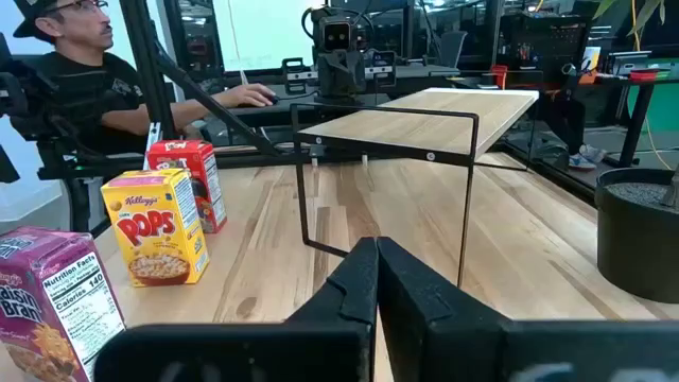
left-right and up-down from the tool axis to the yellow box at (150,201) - Left 8.1 inches; down 2.9 inches.
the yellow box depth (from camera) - 13.5 inches.
